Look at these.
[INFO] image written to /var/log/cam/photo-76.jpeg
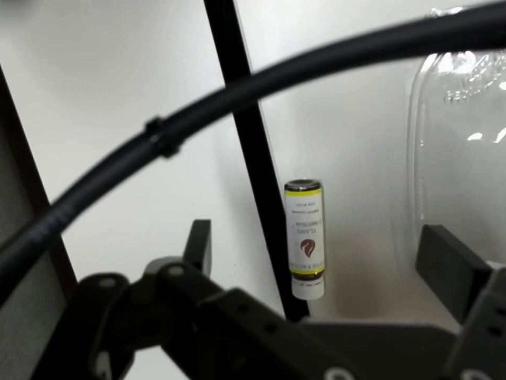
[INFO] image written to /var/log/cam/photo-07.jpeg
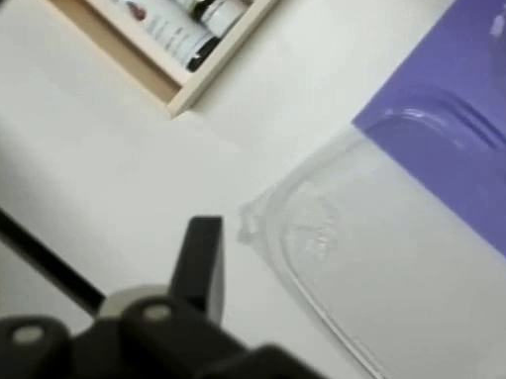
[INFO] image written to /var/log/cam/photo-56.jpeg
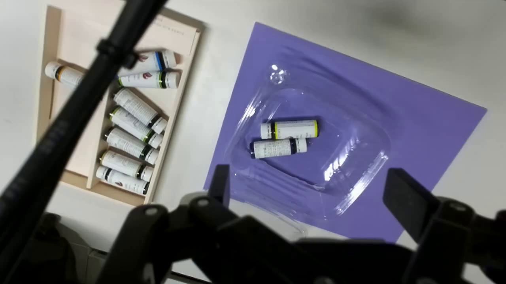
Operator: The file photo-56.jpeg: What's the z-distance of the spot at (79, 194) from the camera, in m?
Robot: 0.474
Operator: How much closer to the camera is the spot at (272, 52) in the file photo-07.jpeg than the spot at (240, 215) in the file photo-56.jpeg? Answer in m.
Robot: 0.091
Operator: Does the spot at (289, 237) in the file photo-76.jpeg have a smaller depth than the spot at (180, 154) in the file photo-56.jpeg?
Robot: yes
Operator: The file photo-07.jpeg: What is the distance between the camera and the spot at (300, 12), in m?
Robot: 0.370
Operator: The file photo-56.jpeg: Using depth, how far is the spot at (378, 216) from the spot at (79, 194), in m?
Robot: 0.485
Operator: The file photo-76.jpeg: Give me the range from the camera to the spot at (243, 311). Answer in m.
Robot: 0.090
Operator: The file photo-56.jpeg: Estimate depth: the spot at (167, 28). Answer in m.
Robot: 0.343
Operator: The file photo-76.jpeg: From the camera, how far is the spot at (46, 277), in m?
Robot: 0.310
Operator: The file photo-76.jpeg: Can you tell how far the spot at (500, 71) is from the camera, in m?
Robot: 0.236
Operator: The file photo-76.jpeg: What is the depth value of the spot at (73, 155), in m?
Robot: 0.282
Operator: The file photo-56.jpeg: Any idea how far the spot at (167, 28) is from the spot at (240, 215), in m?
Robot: 0.296
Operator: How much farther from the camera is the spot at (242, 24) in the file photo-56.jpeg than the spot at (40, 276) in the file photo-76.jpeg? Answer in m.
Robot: 0.057
